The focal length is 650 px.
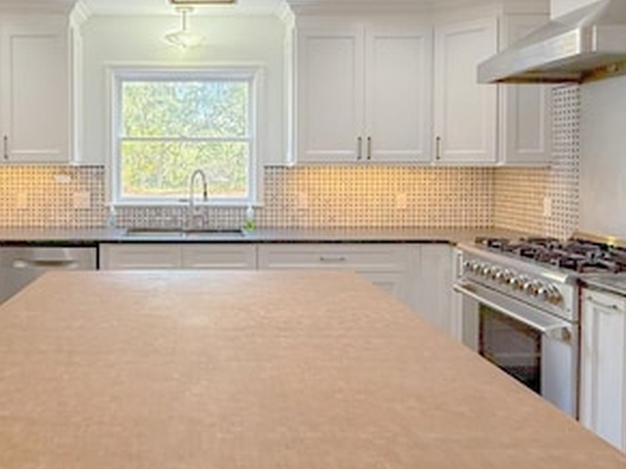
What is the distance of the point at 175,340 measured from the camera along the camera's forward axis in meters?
1.49

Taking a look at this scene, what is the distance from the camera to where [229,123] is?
4.61 m

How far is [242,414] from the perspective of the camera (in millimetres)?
1080

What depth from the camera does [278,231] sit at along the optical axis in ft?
14.8

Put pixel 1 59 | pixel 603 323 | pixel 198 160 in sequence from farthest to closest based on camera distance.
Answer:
pixel 198 160 → pixel 1 59 → pixel 603 323

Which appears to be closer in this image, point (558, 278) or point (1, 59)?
point (558, 278)

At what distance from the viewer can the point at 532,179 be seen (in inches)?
178

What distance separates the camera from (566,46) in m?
2.89

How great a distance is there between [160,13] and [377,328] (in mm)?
3415

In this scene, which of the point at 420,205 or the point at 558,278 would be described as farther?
the point at 420,205

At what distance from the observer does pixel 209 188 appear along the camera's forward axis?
462 centimetres

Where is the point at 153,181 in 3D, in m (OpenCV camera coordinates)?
(-1.15, -0.38, 4.54)

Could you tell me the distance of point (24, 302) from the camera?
1811 mm

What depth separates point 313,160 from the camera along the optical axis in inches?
171

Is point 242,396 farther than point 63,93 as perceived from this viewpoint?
No

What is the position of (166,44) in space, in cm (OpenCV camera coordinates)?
(-104, -135, 440)

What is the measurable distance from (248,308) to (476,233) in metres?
3.04

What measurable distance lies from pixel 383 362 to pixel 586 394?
1787 mm

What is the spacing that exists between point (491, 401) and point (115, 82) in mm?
3853

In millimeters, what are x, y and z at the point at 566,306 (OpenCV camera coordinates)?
(1000, 274, 2926)

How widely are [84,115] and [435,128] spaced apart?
2371mm

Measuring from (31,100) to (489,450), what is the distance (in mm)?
3748

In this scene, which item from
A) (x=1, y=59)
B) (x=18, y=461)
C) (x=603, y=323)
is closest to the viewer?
(x=18, y=461)
